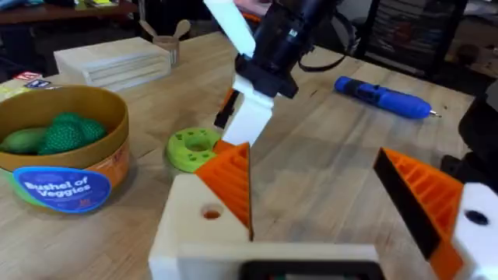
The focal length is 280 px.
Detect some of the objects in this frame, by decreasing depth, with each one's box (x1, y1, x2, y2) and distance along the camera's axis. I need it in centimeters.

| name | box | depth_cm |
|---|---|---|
| wooden cup | [153, 36, 180, 68] | 64.3 |
| wooden spoon | [173, 19, 191, 38] | 63.1 |
| wooden spoon | [139, 20, 158, 37] | 62.1 |
| blue electric screwdriver | [335, 76, 441, 119] | 60.4 |
| white wooden box | [54, 37, 171, 91] | 56.0 |
| brown bowl | [0, 86, 128, 172] | 34.5 |
| green toy vegetable | [0, 128, 47, 154] | 29.8 |
| green toy vegetable | [38, 113, 106, 155] | 27.6 |

